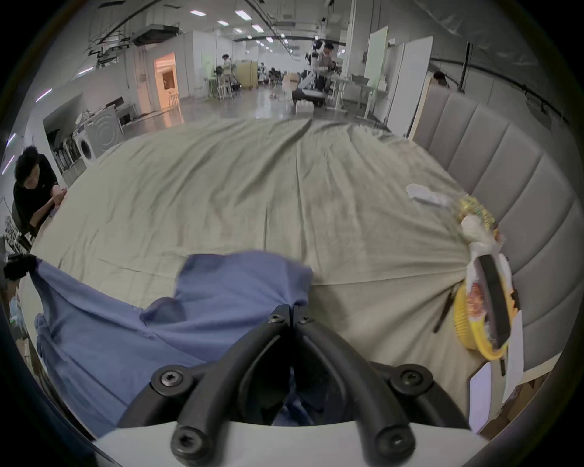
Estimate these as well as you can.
How far does point (157, 194) lie from the point of view of this shot (mm)? Answer in JSON.
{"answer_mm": 308}
Order point (284, 139) and point (237, 307) by distance to the camera: which is closest? Answer in JSON.
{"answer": "point (237, 307)"}
From point (284, 139), how far is point (237, 307) (mm)? Answer in JSON.
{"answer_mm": 496}
Which one's nearer, point (205, 106) or point (334, 145)? Answer in JSON.
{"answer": "point (334, 145)"}
please estimate depth for point (344, 147)
[mm] Answer in JSON.
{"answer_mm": 489}
